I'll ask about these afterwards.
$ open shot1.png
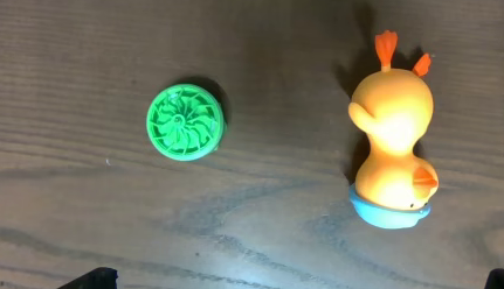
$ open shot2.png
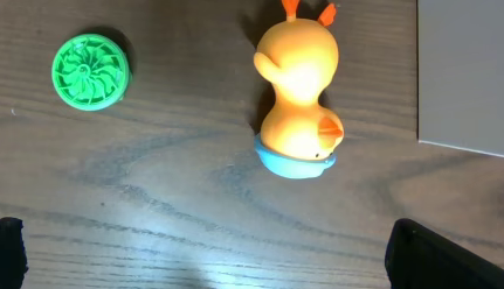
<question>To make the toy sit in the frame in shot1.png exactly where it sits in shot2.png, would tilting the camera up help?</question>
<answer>no</answer>
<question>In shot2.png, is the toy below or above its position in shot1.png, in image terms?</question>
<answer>above</answer>
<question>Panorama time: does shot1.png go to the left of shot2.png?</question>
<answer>yes</answer>
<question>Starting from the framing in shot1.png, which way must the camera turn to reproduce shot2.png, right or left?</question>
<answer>right</answer>
